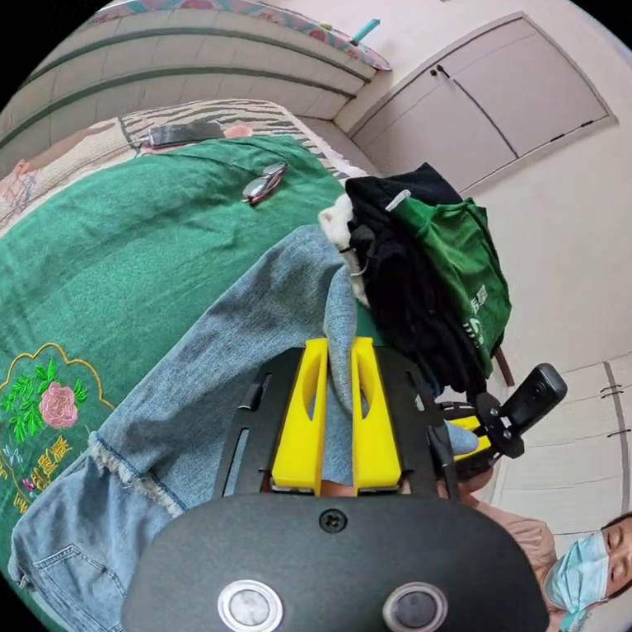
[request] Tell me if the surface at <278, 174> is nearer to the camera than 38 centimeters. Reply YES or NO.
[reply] NO
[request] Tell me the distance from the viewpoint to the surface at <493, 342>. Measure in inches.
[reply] 18.5 inches
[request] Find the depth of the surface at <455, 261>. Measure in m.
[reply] 0.387 meters
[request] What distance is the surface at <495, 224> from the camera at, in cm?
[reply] 153.1 centimeters
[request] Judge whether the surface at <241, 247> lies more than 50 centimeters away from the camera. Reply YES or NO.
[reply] NO
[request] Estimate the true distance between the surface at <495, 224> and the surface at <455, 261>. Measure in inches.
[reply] 72.0 inches
